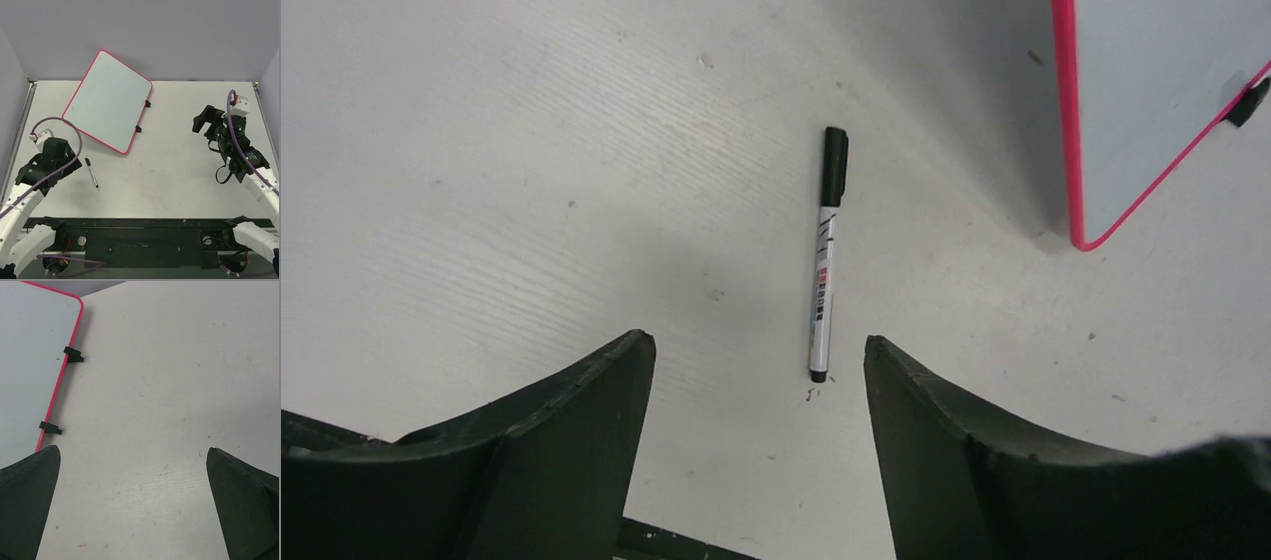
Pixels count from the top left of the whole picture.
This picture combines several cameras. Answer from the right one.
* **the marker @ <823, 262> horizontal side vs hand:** right
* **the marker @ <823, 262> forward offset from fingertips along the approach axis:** 105 mm
